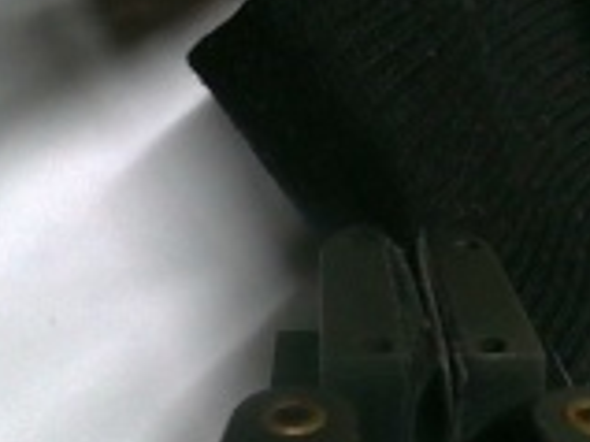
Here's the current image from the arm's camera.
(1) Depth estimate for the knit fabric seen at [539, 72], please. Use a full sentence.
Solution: The range from the camera to the knit fabric seen at [539, 72] is 12 cm.
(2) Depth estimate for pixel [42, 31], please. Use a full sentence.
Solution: The range from the camera to pixel [42, 31] is 13 cm.
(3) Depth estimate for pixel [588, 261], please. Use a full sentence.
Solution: The range from the camera to pixel [588, 261] is 11 cm.
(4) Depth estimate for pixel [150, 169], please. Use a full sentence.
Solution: The range from the camera to pixel [150, 169] is 13 cm.
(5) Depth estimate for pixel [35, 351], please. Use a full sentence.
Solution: The range from the camera to pixel [35, 351] is 12 cm.
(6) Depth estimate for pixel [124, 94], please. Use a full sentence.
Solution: The range from the camera to pixel [124, 94] is 13 cm.
